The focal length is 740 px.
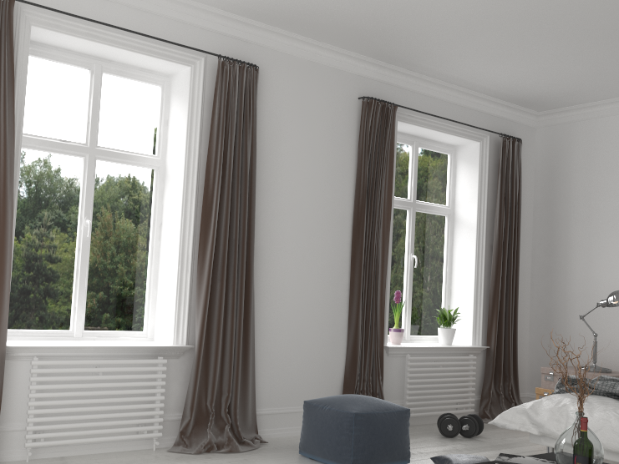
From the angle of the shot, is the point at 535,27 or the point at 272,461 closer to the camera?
the point at 272,461

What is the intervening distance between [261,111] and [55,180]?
1.57 m

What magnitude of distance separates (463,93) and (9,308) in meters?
4.37

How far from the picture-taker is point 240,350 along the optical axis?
5.08m

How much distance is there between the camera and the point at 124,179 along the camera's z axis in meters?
5.17

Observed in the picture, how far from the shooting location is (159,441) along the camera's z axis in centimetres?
487

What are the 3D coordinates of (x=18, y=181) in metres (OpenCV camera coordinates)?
(-1.74, -0.30, 4.40)

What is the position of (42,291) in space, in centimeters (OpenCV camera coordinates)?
(-175, 39, 478)

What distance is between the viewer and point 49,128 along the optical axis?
4.85 metres

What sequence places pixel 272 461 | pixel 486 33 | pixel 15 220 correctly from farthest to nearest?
pixel 486 33
pixel 272 461
pixel 15 220

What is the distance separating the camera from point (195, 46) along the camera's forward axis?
516 centimetres

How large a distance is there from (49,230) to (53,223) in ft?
0.18

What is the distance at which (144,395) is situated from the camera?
15.8ft

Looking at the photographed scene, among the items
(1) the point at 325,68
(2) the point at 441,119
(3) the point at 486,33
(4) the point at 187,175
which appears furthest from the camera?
(2) the point at 441,119

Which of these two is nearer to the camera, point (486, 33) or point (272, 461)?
point (272, 461)

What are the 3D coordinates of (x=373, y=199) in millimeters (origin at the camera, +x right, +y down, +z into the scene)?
(528, -264, 6124)

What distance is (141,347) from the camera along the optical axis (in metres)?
4.73

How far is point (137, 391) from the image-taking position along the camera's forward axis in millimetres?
4676

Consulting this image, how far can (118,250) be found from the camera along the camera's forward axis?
512 centimetres

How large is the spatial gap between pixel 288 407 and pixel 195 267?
1332mm

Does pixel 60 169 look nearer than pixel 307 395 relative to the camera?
Yes

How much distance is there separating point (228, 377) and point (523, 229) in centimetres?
377

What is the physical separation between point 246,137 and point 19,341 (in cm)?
204
